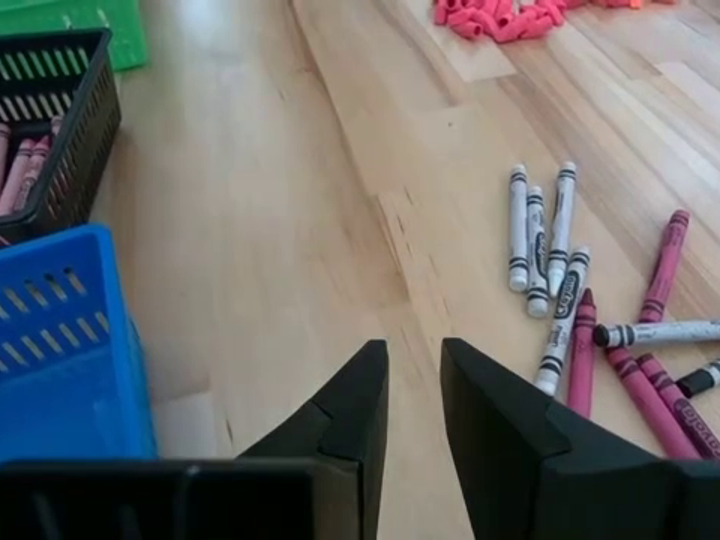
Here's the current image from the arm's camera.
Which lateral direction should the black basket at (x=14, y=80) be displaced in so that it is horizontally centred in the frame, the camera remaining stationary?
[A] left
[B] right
[B]
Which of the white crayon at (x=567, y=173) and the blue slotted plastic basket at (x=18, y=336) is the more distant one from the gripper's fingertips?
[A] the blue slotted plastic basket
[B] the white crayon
[B]
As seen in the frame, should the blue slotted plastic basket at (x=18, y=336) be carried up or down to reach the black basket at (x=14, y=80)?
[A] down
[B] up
[B]
